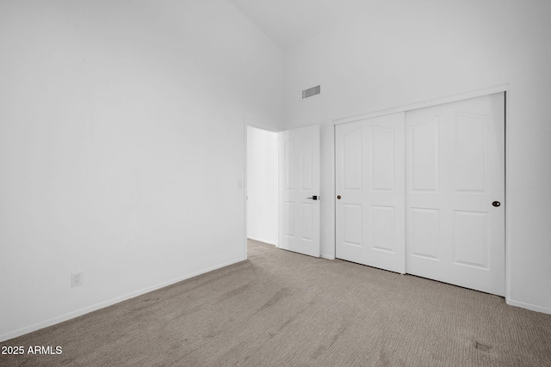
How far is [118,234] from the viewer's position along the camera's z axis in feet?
8.28

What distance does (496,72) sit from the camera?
97.3 inches

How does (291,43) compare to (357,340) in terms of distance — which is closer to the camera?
(357,340)

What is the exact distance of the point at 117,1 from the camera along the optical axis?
2.53 meters

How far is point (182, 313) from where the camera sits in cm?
226

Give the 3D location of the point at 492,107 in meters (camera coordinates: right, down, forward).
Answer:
(2.27, -0.80, 2.56)

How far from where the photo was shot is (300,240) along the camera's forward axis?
409 centimetres

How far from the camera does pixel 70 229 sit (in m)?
2.22

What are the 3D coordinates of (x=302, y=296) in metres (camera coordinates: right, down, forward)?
(0.28, 1.19, 2.55)

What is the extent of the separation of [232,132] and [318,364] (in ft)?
9.76

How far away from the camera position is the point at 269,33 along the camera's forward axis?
4.09 m

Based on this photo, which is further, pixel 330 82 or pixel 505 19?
pixel 330 82

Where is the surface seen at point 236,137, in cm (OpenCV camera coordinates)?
(-59, -70, 369)

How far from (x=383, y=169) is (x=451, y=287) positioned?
1563 millimetres

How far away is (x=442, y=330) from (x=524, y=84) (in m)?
2.38

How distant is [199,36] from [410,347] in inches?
158

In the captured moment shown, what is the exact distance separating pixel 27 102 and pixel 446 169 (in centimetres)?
416

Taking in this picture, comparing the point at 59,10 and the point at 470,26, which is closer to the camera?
the point at 59,10

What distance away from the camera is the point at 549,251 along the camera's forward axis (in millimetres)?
2193

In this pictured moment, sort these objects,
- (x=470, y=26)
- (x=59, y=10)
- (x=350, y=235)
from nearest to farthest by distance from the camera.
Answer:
(x=59, y=10) → (x=470, y=26) → (x=350, y=235)

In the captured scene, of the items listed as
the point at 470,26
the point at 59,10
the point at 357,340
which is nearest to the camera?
the point at 357,340

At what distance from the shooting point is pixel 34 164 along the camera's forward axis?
2.05 metres

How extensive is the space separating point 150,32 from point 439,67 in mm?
3356
